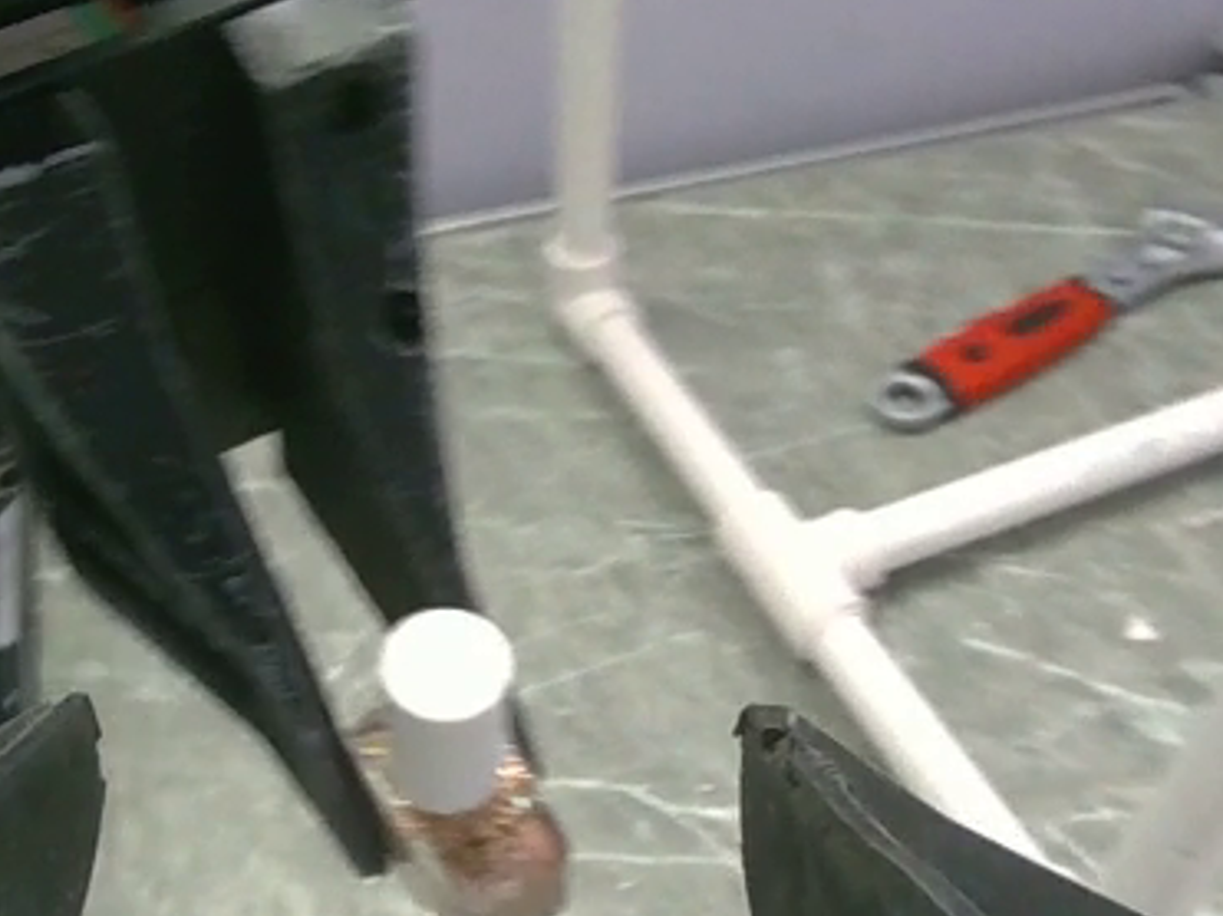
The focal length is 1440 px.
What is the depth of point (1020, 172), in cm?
76.1
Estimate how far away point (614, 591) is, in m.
0.595
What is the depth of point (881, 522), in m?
0.571
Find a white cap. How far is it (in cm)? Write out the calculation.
Pixel: (443, 654)
Edge pixels: (446, 611), (446, 812)
Apparent size = 812 − 611 = 201 px
Real size ≈ 2.6 cm
Distance from the camera = focal length × real size ÷ apparent size = 1440 × 2.6 ÷ 201 = 18.6 cm
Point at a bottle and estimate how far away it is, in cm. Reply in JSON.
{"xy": [433, 739], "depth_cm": 17.3}
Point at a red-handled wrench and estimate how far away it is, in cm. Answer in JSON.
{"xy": [1191, 245], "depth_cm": 69.6}
